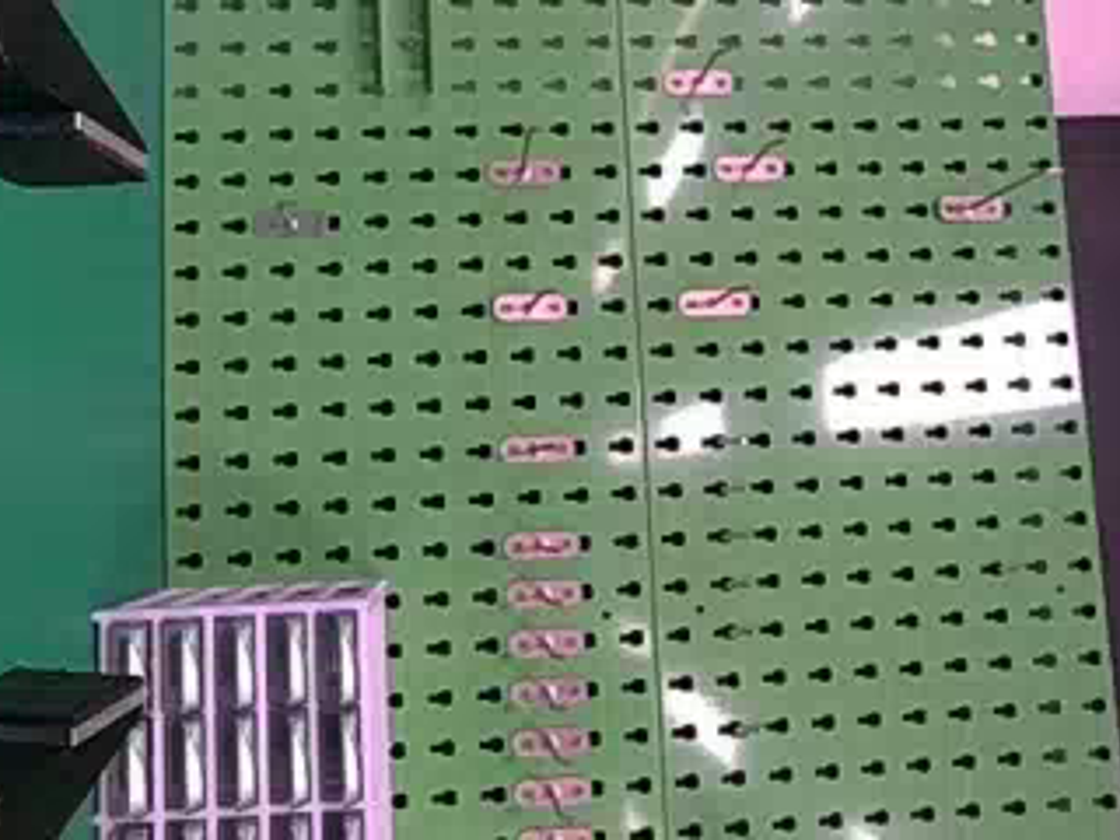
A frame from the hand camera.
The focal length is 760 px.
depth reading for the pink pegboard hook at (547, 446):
80.1 cm
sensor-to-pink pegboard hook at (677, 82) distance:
84.2 cm
